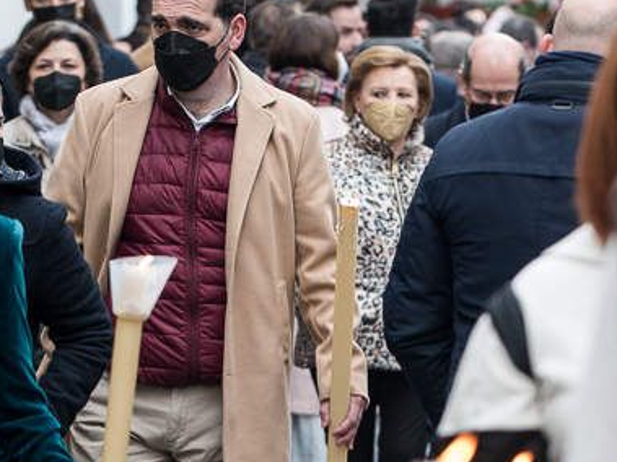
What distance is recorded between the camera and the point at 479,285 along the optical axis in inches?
236

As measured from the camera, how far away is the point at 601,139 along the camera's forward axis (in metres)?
3.25

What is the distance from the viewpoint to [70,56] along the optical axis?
8.98 m

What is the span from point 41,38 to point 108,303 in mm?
2329

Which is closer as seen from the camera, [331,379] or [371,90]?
[331,379]

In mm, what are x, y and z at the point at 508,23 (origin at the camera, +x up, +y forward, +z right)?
(1182, 14526, 1140)

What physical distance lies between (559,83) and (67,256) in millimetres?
1230

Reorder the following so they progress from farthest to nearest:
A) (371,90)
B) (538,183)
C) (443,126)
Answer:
(443,126) → (371,90) → (538,183)

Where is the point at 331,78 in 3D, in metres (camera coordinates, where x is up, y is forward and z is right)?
(0.63, 10.63, 0.09)

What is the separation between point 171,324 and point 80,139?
57cm

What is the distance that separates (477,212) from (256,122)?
3.31 ft

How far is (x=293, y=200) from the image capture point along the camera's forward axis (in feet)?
22.6

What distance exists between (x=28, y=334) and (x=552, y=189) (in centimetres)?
133

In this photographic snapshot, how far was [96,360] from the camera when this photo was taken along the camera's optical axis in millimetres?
6189

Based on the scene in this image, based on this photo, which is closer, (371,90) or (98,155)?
(98,155)

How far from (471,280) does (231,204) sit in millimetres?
902

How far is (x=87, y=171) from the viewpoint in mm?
6831

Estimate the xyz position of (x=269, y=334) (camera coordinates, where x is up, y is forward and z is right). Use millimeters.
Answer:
(-272, 6732, -103)

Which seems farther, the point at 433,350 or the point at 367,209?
the point at 367,209

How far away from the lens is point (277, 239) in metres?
6.80

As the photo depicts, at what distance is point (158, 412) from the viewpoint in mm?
6688

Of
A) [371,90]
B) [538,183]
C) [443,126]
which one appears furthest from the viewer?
[443,126]

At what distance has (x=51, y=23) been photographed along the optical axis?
30.1 feet
